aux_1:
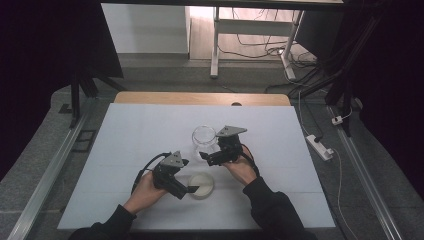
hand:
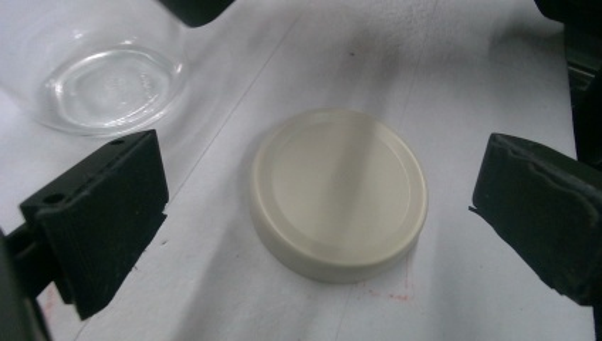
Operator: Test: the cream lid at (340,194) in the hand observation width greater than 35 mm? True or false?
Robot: True
